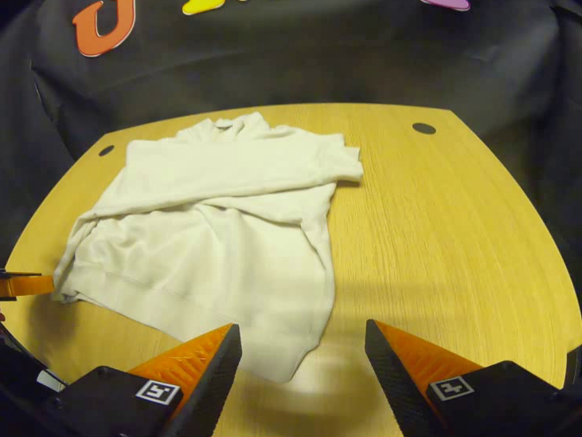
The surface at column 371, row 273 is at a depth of 25.7 centimeters.
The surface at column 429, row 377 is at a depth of 7.4 centimeters.
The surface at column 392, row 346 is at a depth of 10.7 centimeters.
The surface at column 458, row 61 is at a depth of 42.4 centimeters.
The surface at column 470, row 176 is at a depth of 35.8 centimeters.
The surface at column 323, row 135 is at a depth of 44.9 centimeters.
